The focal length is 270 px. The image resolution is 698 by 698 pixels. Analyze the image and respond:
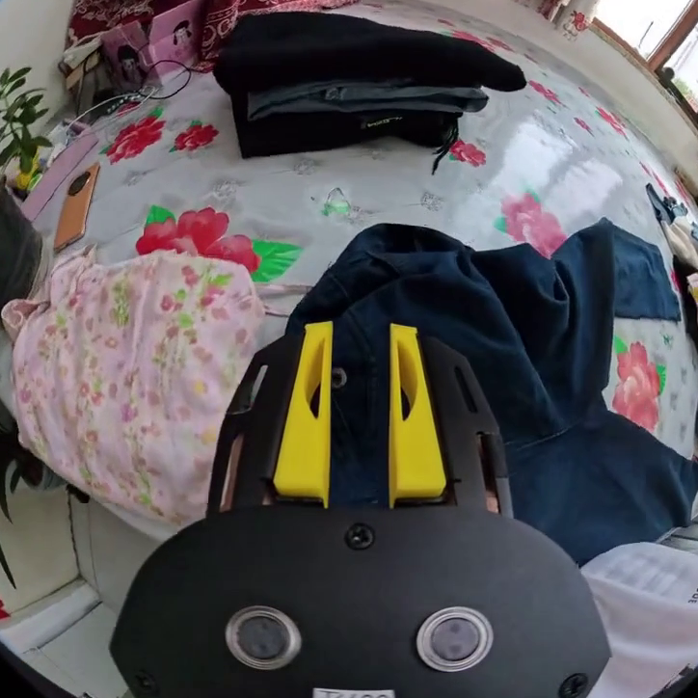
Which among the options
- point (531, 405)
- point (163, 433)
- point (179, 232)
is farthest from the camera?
point (179, 232)

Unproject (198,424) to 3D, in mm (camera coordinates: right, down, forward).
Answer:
(-161, 82, 260)

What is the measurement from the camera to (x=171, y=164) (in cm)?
40.2

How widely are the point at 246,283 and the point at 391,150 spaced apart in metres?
0.41

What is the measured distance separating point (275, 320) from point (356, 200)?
0.809 feet

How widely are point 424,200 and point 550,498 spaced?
56.7cm

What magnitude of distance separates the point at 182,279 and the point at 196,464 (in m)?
0.21

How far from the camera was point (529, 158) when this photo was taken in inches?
19.78

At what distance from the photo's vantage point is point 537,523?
319 millimetres

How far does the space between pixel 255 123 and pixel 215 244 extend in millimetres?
267

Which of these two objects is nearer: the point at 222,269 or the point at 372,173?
the point at 222,269

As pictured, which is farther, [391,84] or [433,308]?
[391,84]

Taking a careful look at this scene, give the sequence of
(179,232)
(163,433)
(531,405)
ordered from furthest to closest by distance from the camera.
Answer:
(179,232) > (531,405) > (163,433)

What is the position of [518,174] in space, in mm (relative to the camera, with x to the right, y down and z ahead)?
(402, -409, 480)

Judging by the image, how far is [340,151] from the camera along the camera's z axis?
1.434ft

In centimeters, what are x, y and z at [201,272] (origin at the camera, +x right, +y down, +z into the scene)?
(-18.1, -9.0, 29.6)

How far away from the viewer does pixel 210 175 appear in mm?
403

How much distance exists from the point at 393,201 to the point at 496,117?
553 millimetres

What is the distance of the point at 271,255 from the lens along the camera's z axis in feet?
1.26

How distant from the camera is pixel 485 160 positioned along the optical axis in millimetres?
477

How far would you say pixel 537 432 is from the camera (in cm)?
31.9

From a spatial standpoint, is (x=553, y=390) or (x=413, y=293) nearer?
(x=413, y=293)

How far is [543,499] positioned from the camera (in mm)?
328
